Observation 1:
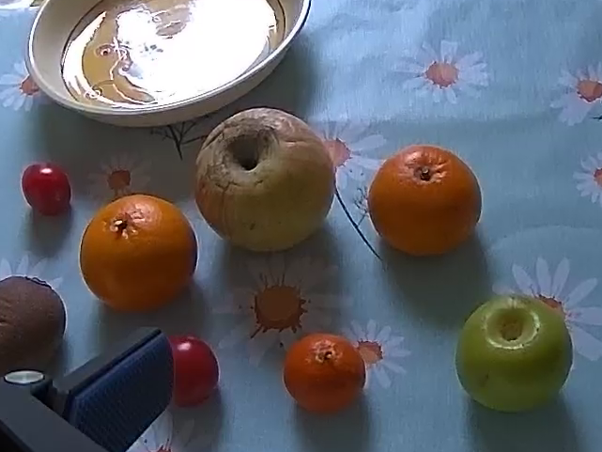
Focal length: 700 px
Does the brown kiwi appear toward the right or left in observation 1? left
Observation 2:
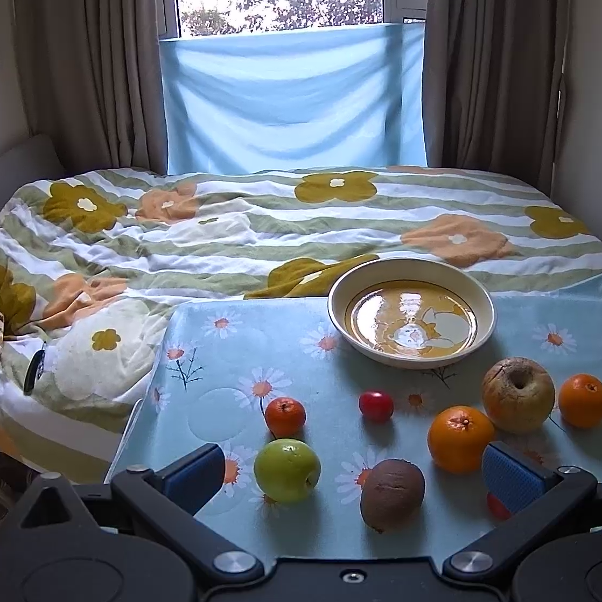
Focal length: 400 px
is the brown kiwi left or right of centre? right
